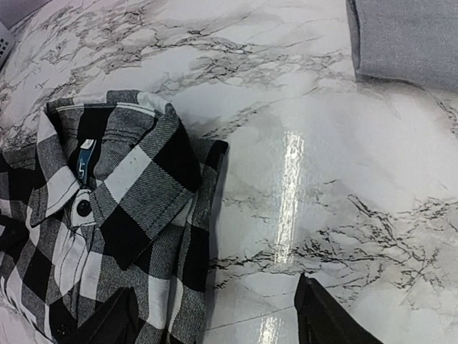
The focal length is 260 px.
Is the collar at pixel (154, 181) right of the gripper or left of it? Easy: left.
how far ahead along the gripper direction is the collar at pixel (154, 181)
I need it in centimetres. Approx. 7.2 centimetres.
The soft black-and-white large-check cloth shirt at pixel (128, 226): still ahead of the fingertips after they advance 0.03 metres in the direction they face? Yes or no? yes
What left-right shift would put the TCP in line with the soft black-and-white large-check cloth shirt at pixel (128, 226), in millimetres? Close to 50 millimetres left.
